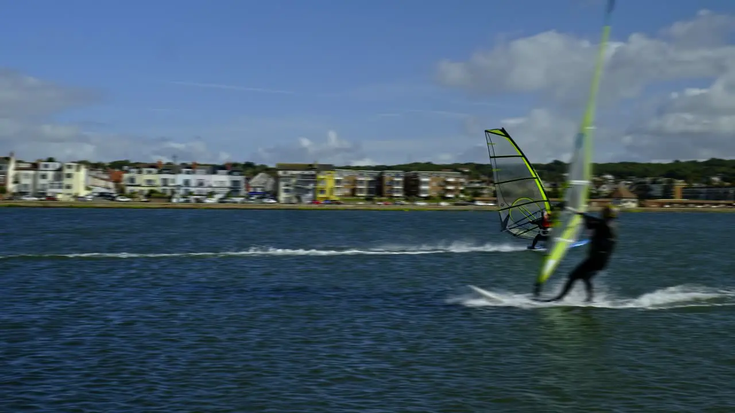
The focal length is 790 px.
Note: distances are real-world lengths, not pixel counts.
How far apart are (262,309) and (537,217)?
14293 mm

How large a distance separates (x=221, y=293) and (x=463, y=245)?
19901 mm

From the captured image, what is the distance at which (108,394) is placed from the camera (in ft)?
28.1

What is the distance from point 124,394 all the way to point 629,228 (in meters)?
59.2

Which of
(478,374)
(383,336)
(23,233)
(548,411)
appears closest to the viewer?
(548,411)

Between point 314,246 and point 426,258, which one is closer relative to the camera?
point 426,258

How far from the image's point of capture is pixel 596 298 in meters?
15.9

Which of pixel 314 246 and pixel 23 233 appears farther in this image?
pixel 23 233

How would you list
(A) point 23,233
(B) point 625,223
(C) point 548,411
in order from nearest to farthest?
(C) point 548,411
(A) point 23,233
(B) point 625,223

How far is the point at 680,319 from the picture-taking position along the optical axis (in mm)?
13484

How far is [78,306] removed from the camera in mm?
14664

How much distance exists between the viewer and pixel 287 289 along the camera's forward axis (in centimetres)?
1731

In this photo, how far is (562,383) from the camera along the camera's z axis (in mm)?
9219

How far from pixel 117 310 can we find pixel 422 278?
841 cm

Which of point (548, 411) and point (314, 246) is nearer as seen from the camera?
point (548, 411)

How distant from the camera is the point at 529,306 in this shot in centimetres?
1441

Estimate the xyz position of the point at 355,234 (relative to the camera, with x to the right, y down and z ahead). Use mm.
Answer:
(-685, 1620, 45719)

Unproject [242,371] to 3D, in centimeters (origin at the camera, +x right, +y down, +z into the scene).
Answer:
(-152, 202, 957)

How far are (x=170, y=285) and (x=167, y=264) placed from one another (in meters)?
5.35

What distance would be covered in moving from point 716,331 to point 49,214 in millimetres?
73326

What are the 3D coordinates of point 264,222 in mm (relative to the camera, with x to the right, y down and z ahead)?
(-8572, 1313, 65375)

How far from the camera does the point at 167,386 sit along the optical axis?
29.1 ft

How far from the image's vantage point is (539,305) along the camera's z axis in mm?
14422
